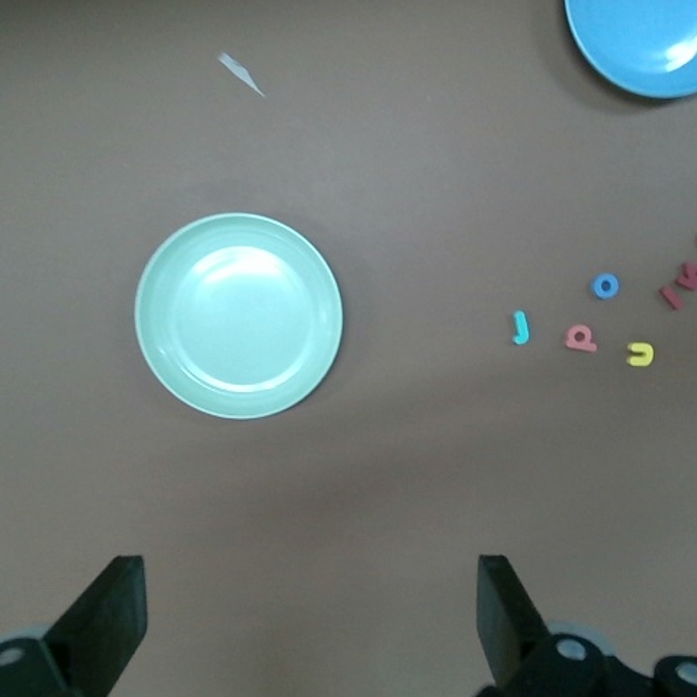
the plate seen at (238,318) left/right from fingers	4 inches left
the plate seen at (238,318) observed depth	22 inches
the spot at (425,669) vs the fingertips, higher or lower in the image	lower
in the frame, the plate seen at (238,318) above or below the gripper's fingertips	above
